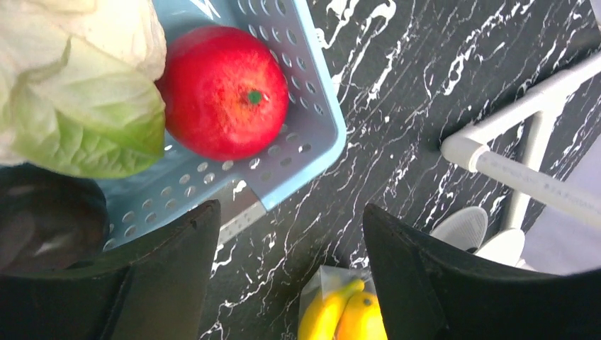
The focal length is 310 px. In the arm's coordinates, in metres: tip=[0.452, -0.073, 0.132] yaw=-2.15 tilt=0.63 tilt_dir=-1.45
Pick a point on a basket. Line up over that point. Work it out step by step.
Basket: pixel (153, 196)
Where the gripper would land: (258, 175)
Offset right in the image ≈ -0.057 m
Offset up in the image ≈ -0.023 m
Image right, in the arm's axes = (cos(yaw), sin(yaw)) = (cos(-2.15), sin(-2.15)) = (-0.547, -0.837)
Image up, in the arm's axes = (-sin(yaw), cos(yaw)) = (0.837, -0.547)
Move = offset right * image right + offset up * image up = -0.057 * (-0.547, -0.837) + (-0.023) * (0.837, -0.547) = (0.012, 0.060) m
Target = tip + move = (0.452, -0.073) + (0.012, 0.060) = (0.464, -0.013) m
Distance to move = sqrt(0.012^2 + 0.060^2) = 0.061 m
Lined up before the move (within 0.02 m)? 0.061 >= 0.02, so no
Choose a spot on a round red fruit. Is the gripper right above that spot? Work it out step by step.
Round red fruit: pixel (222, 86)
Where the gripper would land: (258, 175)
Offset right in the image ≈ -0.015 m
Offset up in the image ≈ 0.052 m
Image right, in the arm's axes = (cos(yaw), sin(yaw)) = (cos(-2.15), sin(-2.15)) = (-0.547, -0.837)
Image up, in the arm's axes = (-sin(yaw), cos(yaw)) = (0.837, -0.547)
Move = offset right * image right + offset up * image up = -0.015 * (-0.547, -0.837) + 0.052 * (0.837, -0.547) = (0.052, -0.016) m
Target = tip + move = (0.452, -0.073) + (0.052, -0.016) = (0.504, -0.089) m
Distance to move = sqrt(0.052^2 + (-0.016)^2) = 0.054 m
Lined up (within 0.02 m)? 0.054 >= 0.02, so no
